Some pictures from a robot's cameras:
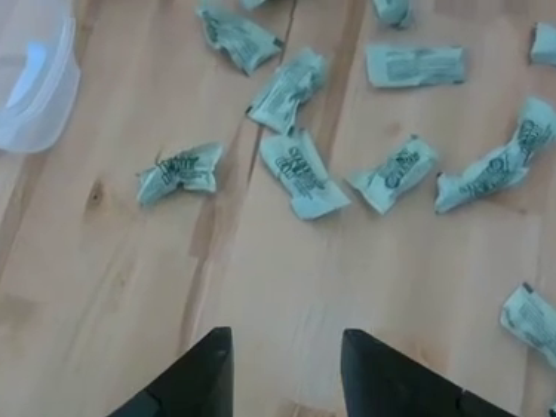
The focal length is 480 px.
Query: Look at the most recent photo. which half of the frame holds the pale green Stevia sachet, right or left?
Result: Right
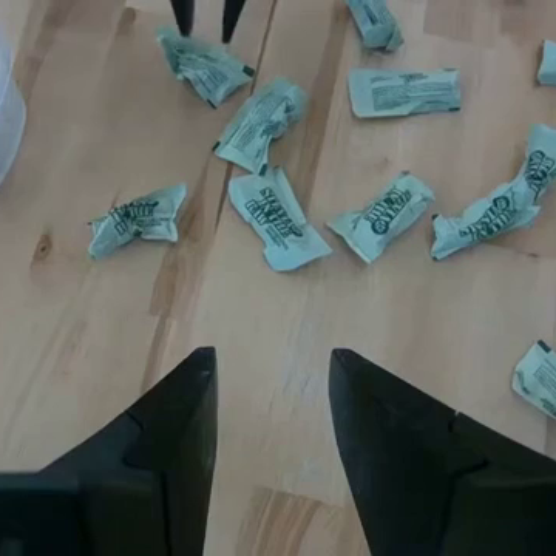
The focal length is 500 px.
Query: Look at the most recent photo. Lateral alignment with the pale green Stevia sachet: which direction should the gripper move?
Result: Right
